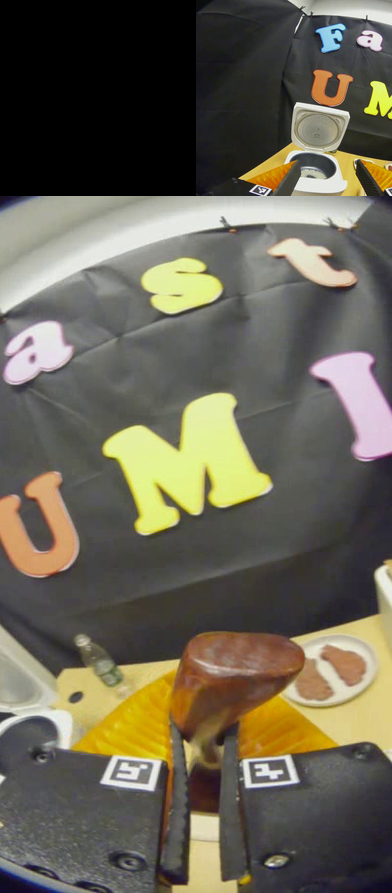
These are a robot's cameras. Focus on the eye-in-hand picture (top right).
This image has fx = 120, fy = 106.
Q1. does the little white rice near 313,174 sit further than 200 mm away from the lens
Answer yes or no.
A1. yes

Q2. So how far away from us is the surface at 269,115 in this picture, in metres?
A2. 0.912 m

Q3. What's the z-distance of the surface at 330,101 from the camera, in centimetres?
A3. 85.0 cm

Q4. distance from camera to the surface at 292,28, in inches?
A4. 35.8 in

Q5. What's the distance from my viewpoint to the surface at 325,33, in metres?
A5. 0.892 m

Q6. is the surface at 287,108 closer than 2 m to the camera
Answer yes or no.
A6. yes

